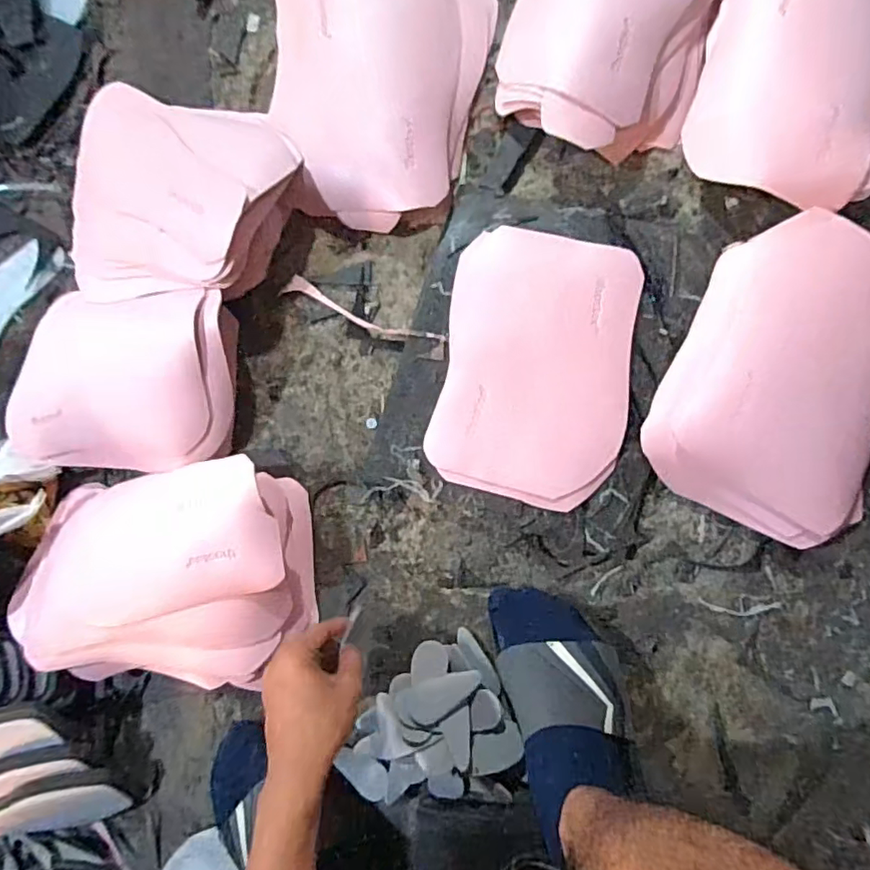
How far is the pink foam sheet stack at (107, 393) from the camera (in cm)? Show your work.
Edge pixels: (9, 397), (236, 397)
Real size ≈ 23.7 cm
Apparent size = 236 - 9 = 227 px
Focal length ≈ 560 px
Distance from the camera = focal length · real size / apparent size = 560 · 23.7 / 227 = 58.5 cm
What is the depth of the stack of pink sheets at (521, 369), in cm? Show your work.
Edge pixels: (563, 236), (513, 500)
Real size ≈ 26.8 cm
Apparent size = √((563 - 513)² + (500 - 236)²) = 269 px
Distance from the camera = focal length · real size / apparent size = 560 · 26.8 / 269 = 55.8 cm
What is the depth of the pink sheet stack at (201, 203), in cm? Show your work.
Edge pixels: (75, 164), (301, 164)
Real size ≈ 23.8 cm
Apparent size = 301 - 75 = 226 px
Distance from the camera = focal length · real size / apparent size = 560 · 23.8 / 226 = 59.0 cm
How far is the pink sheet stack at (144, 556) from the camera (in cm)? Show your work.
Edge pixels: (7, 607), (318, 607)
Real size ≈ 31.4 cm
Apparent size = 318 - 7 = 311 px
Distance from the camera = focal length · real size / apparent size = 560 · 31.4 / 311 = 56.5 cm
